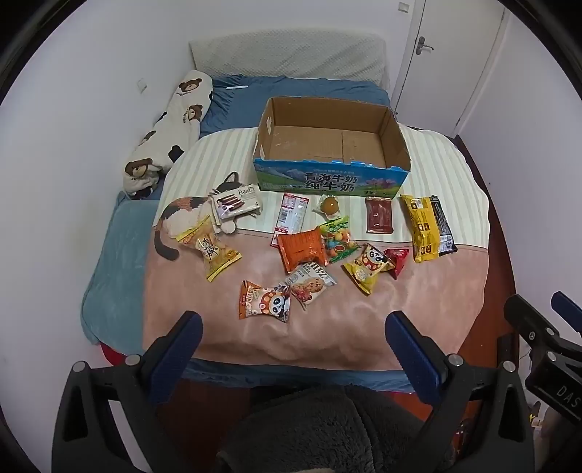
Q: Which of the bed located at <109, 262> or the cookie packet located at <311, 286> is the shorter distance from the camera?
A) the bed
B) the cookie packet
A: B) the cookie packet
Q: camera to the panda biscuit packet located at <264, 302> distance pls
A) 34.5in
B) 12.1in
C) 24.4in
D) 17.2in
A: D) 17.2in
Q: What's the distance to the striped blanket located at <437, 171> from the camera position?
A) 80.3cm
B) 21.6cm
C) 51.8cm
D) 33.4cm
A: C) 51.8cm
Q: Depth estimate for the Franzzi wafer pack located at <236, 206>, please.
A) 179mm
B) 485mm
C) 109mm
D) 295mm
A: B) 485mm
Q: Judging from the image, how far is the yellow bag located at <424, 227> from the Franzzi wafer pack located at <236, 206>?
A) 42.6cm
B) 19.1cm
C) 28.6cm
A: A) 42.6cm
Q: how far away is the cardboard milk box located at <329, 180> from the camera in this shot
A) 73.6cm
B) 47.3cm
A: B) 47.3cm
